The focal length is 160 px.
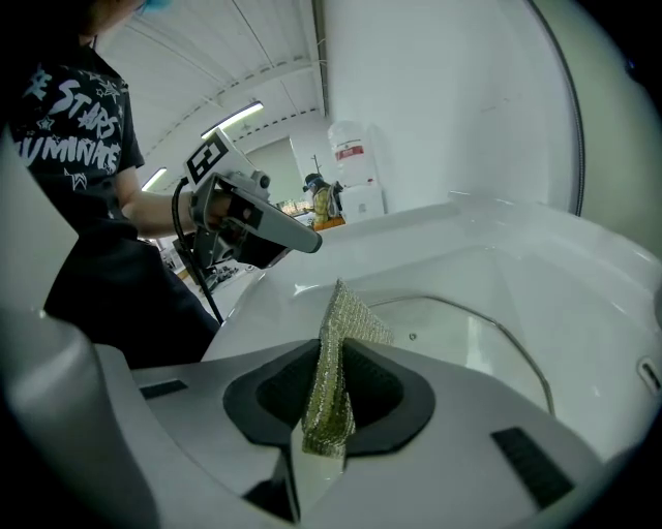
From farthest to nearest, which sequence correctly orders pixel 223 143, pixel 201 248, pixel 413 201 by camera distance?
1. pixel 413 201
2. pixel 201 248
3. pixel 223 143

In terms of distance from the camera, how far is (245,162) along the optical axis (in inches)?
6.21

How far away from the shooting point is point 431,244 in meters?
0.248

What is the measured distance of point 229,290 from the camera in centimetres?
231.9

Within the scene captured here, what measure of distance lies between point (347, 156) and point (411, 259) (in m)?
1.110

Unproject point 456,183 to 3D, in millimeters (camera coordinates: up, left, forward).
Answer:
(232, -361, 356)

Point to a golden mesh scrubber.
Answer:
(340, 320)

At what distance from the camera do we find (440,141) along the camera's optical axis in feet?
1.166

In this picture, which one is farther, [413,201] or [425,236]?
[413,201]

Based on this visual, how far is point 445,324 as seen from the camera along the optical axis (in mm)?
186

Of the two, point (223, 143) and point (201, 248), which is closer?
point (223, 143)

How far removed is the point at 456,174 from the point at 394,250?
1.142 feet

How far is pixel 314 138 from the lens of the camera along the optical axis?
3251 millimetres

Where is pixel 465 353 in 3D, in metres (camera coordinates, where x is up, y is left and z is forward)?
(-0.127, -0.186, 0.160)

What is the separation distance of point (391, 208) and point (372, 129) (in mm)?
583

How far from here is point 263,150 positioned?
11.204 feet

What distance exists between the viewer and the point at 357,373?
0.086 meters

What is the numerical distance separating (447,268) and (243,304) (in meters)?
0.294
